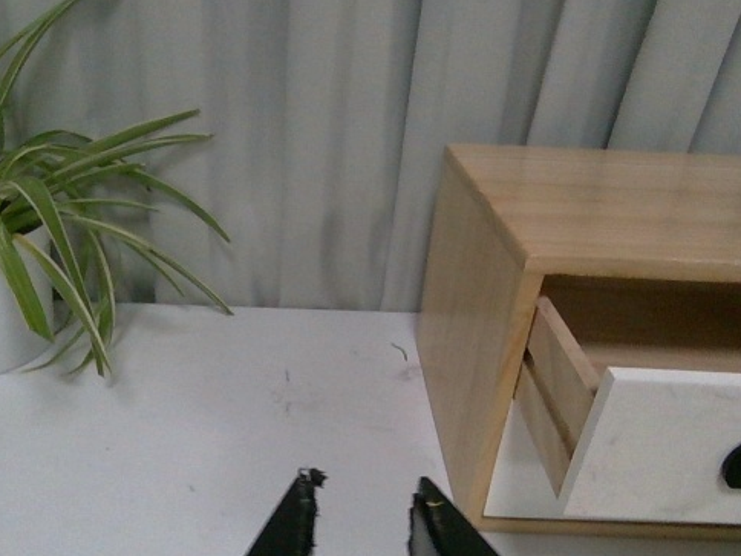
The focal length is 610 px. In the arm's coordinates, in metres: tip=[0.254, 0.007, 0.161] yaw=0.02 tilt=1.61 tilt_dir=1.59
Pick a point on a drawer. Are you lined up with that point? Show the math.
Drawer: pixel (669, 435)
Spot straight below the gripper: below the image
Offset right in the image: about 0.149 m
Offset up in the image: about 0.126 m
Image right, in the arm's axes = (cos(yaw), sin(yaw)) = (cos(0.02), sin(0.02)) = (1.000, 0.020)
Image up, in the arm's axes = (-sin(yaw), cos(yaw)) = (-0.020, 1.000)
Move = offset right * image right + offset up * image up = 0.149 * (1.000, 0.020) + 0.126 * (-0.020, 1.000) = (0.146, 0.129) m
Target = tip + move = (0.254, 0.007) + (0.146, 0.129) = (0.400, 0.136) m
Distance to move = sqrt(0.146^2 + 0.129^2) = 0.195 m
Lined up (within 0.02 m)? 0.195 >= 0.02, so no
